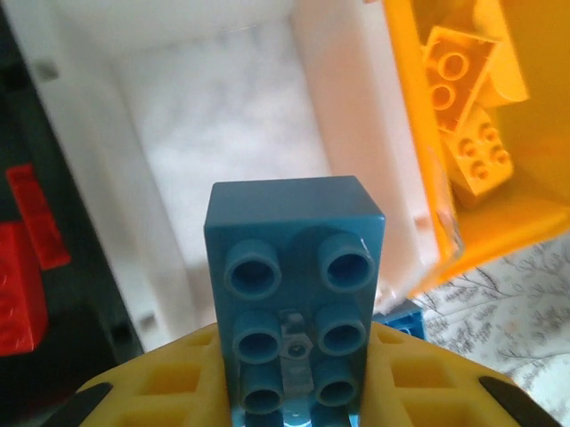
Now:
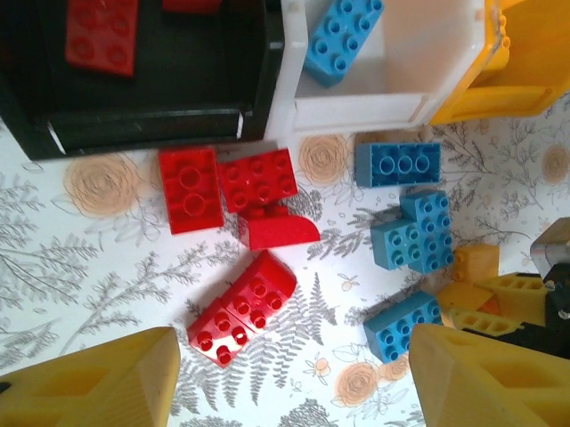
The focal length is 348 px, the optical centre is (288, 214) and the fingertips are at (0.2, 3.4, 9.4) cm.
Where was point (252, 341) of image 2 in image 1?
out of view
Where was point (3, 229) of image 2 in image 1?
out of view
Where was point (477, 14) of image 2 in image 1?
[420, 222]
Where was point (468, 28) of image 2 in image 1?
[410, 238]
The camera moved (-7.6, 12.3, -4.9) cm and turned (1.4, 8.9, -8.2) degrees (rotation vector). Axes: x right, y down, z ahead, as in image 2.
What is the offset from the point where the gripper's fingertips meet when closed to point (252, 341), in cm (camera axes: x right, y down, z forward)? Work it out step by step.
Match in image 1: out of view, so can't triangulate
Estimated depth ≈ 25.6 cm
Right of the camera = (x - centre x) × depth / focal length = (252 - 288) × 25.6 / 348 = -2.6 cm
Down from the camera = (y - centre y) × depth / focal length = (341 - 214) × 25.6 / 348 = 9.3 cm
Offset = (right, down, depth) - fingertips = (-2.6, 9.3, 25.6) - (0.2, 3.4, 9.4) = (-2.8, 5.9, 16.2) cm
If I closed now, would that point be between the fingertips? no
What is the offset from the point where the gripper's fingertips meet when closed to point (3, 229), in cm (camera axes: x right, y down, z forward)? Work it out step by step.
Match in image 1: out of view, so can't triangulate
Estimated depth ≈ 19.2 cm
Right of the camera ≈ -15.9 cm
Down from the camera ≈ 0.9 cm
Offset = (right, down, depth) - fingertips = (-15.9, 0.9, 19.2) - (0.2, 3.4, 9.4) = (-16.1, -2.5, 9.8) cm
If I closed now, would that point be between the fingertips? no
